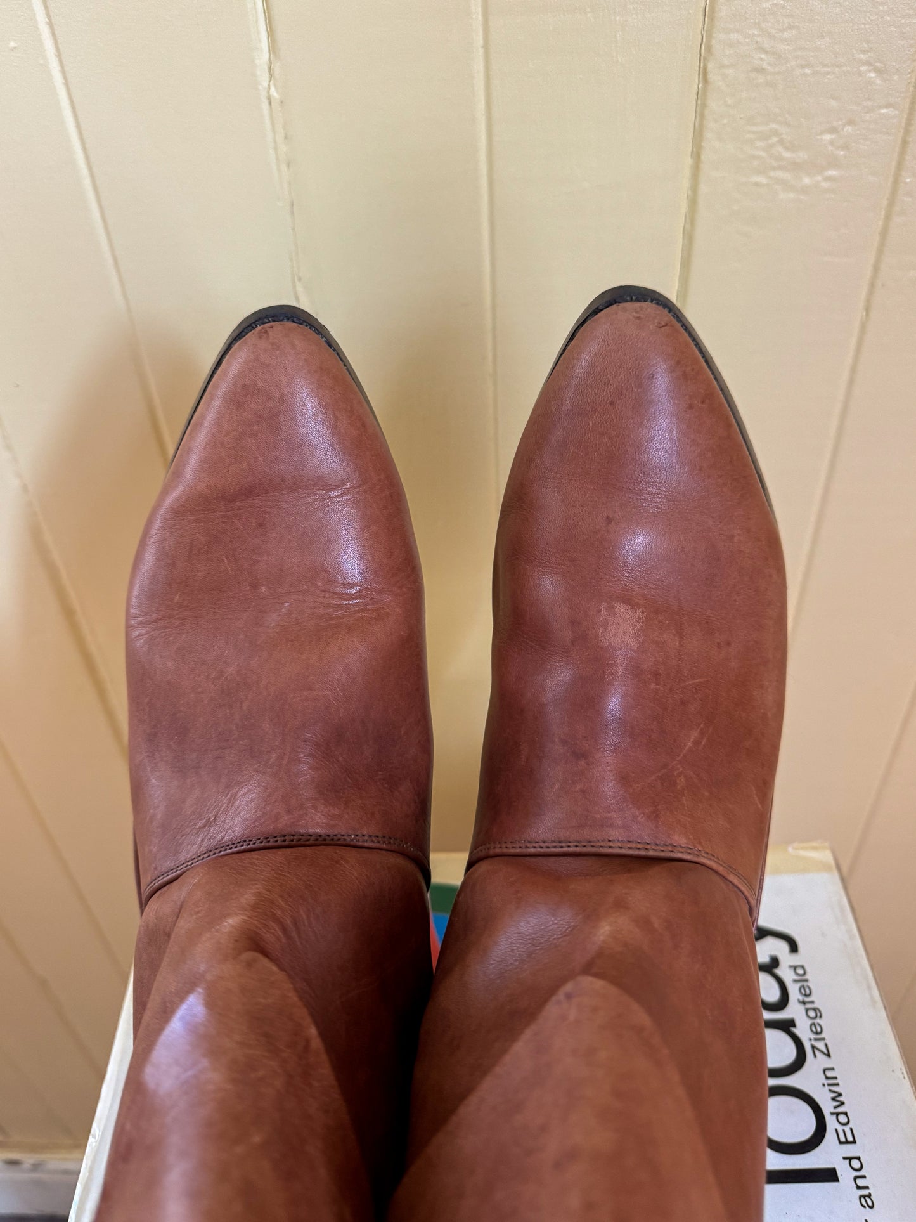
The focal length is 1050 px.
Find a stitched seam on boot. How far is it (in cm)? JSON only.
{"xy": [284, 842], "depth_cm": 33.0}
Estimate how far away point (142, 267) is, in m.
0.33
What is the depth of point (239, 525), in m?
0.35
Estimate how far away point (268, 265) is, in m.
0.33
